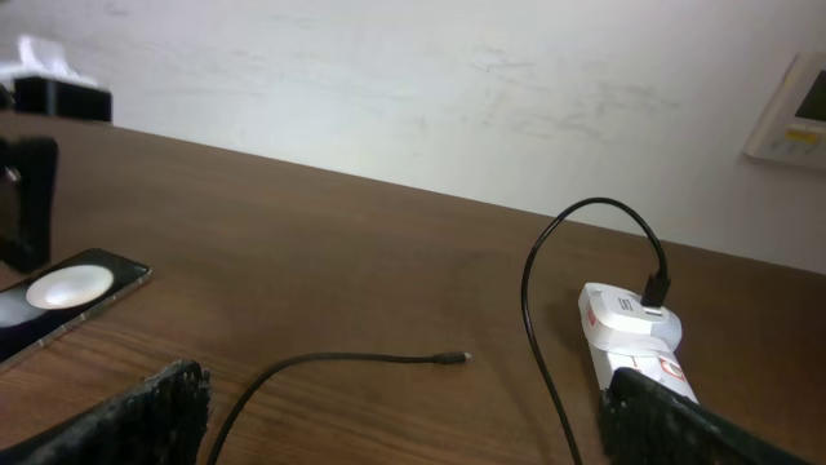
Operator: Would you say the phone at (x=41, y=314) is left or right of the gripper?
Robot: Left.
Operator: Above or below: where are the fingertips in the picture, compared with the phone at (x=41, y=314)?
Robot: Below.
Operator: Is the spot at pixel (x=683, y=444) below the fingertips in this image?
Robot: Yes.
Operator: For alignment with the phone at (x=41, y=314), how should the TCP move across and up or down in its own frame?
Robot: Left 27.6 centimeters; down 11.4 centimeters.
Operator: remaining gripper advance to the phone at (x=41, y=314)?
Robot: 18.2 centimeters.
